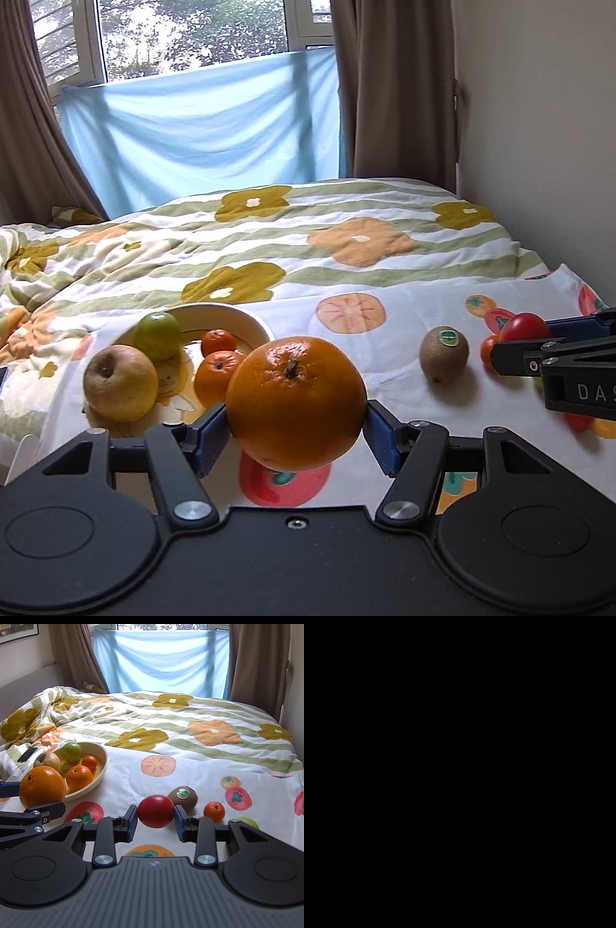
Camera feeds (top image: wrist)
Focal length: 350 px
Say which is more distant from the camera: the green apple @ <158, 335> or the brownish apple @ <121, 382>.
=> The green apple.
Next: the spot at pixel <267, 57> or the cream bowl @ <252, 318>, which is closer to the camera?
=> The cream bowl @ <252, 318>.
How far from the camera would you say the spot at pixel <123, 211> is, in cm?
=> 151.5 cm.
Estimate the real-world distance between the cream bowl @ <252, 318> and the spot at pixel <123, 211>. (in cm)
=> 150.8 cm.
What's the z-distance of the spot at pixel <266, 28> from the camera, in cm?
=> 118.8 cm.
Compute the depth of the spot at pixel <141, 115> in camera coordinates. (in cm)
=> 128.4 cm.
